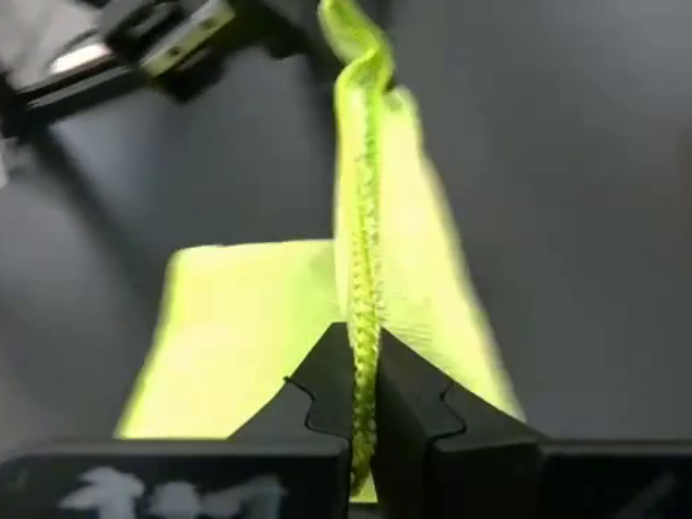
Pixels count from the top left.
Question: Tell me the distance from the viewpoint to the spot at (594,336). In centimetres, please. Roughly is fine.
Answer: I'd say 21 centimetres.

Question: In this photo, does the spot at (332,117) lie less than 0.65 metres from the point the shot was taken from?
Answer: yes

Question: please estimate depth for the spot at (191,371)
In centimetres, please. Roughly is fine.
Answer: Approximately 24 centimetres.

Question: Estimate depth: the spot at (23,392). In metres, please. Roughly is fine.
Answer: That's 0.26 metres.

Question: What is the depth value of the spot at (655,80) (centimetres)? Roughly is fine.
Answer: About 30 centimetres from the camera.

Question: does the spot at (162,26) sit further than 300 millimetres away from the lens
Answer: no

